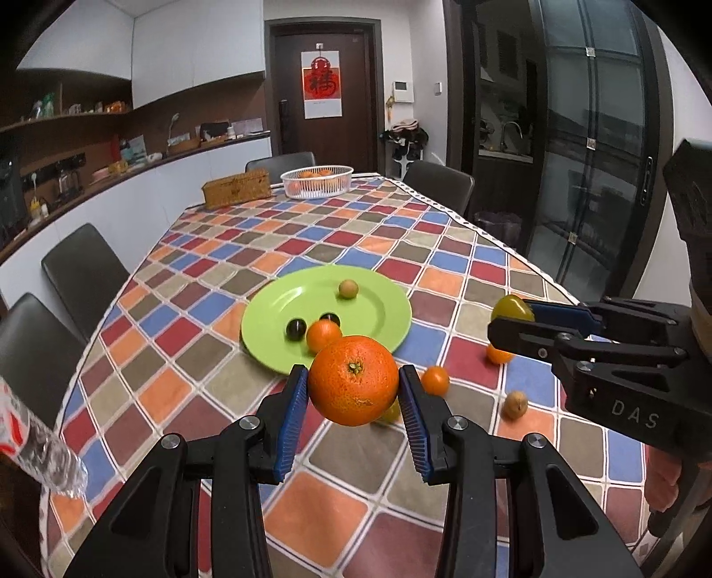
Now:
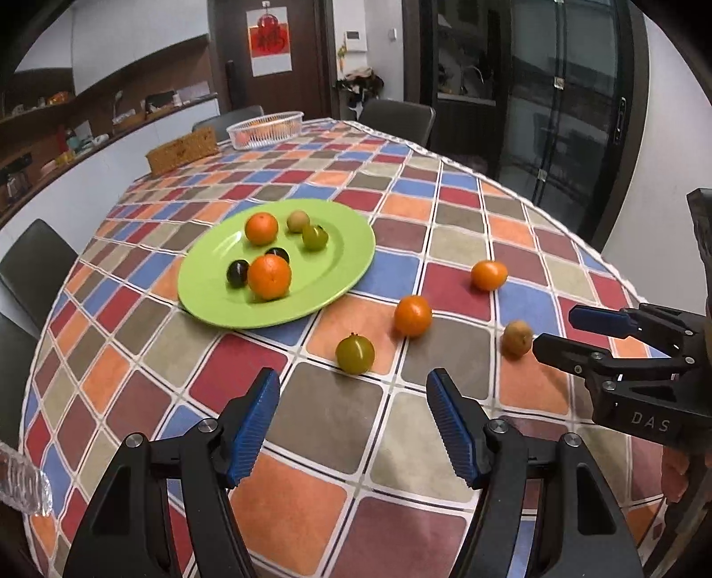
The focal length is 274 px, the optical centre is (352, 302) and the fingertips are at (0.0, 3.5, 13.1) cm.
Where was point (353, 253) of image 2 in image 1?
[393, 323]
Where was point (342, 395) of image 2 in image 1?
[373, 436]
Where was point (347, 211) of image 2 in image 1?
[389, 283]
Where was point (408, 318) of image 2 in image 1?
[431, 382]
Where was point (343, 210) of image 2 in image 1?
[386, 282]
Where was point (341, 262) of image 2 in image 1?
[382, 329]
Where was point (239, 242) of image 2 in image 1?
[296, 299]
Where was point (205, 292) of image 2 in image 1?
[266, 341]
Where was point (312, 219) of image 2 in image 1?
[360, 288]
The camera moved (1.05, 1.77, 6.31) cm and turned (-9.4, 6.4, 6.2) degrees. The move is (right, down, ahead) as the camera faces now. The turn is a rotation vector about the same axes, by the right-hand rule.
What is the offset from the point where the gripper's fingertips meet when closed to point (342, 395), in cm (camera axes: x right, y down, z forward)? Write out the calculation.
In image 1: (373, 436)
Lens distortion: too large to triangulate
Estimated depth ≈ 18.4 cm
Right of the camera ≈ -0.7 cm
Down from the camera ≈ 6.5 cm
Offset = (right, down, depth) − fingertips = (-0.7, 6.5, 18.4) − (0.0, 3.5, 13.1) = (-0.7, 3.0, 5.3) cm
Would closing now pinch that exact spot? no
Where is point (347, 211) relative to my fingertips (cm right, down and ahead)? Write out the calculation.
In image 1: (389, 283)
Lens distortion: too large to triangulate
Estimated depth ≈ 32.1 cm
Right of the camera ≈ -0.7 cm
Down from the camera ≈ -11.1 cm
Offset = (right, down, depth) − fingertips = (-0.7, -11.1, 32.1) − (0.0, 3.5, 13.1) = (-0.7, -14.6, 19.0) cm
Would closing now pinch that exact spot? no
